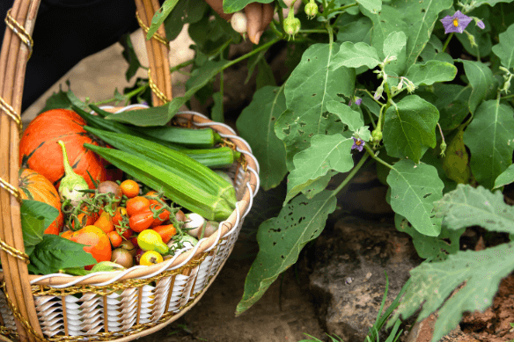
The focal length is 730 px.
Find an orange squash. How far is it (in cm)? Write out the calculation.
Pixel: (51, 151)
Opposite edges: (26, 128), (106, 178)
Size in the image = sqrt((106 - 26)**2 + (178 - 128)**2) = 94 px
True size ~ 10.6 cm
Distance from the camera = focal length * true size / size in the image = 730 * 10.6 / 94 = 82.3 cm
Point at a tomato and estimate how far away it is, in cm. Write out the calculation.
Pixel: (93, 243)
Opposite edges: (81, 229), (109, 259)
Size in the image = sqrt((109 - 81)**2 + (259 - 229)**2) = 41 px
True size ~ 4.1 cm
Distance from the camera = focal length * true size / size in the image = 730 * 4.1 / 41 = 73.0 cm
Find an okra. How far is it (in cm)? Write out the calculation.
Pixel: (171, 174)
Opposite edges: (84, 144), (234, 207)
Size in the image = sqrt((234 - 84)**2 + (207 - 144)**2) = 163 px
True size ~ 17.8 cm
Distance from the camera = focal length * true size / size in the image = 730 * 17.8 / 163 = 79.7 cm
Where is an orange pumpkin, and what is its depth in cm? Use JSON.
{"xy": [37, 193], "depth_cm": 73.5}
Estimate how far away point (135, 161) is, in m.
0.808
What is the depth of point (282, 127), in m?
0.729
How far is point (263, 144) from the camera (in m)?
0.842
